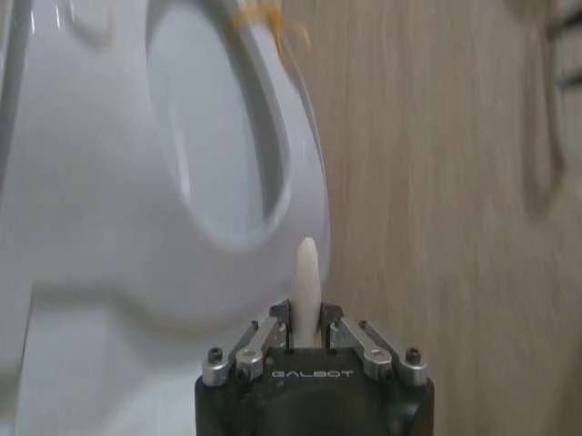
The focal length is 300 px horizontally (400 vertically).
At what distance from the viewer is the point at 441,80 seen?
0.685 metres

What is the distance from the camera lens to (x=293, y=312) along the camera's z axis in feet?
0.612

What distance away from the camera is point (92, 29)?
0.767ft

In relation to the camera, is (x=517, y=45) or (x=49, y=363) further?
(x=517, y=45)

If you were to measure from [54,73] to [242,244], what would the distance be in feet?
0.658

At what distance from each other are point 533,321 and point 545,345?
0.033 m

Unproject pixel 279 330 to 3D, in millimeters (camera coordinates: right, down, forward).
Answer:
(-8, 45, 162)

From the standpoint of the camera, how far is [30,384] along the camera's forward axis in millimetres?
212

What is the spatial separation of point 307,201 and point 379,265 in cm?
35.4

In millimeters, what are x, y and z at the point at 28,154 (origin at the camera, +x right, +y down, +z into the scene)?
(-179, -34, 198)

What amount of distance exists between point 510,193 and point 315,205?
1.356 ft

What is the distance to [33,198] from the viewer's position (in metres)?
0.201

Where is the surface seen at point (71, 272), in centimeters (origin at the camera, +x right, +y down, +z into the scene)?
(-17.2, 2.9, 22.5)

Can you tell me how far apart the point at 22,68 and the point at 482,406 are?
731 mm

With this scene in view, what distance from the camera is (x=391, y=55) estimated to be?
2.531ft

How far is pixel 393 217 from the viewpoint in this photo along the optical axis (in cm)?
71.1

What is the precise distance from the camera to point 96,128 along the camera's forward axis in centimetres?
22.8

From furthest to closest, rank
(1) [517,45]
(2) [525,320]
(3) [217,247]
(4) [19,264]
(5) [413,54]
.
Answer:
(5) [413,54], (1) [517,45], (2) [525,320], (3) [217,247], (4) [19,264]

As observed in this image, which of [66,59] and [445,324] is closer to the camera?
[66,59]

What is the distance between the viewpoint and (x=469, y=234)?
1.989 ft

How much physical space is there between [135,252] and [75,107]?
0.097 meters

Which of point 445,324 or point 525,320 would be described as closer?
point 525,320

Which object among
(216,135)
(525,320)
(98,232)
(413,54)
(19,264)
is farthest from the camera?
(413,54)
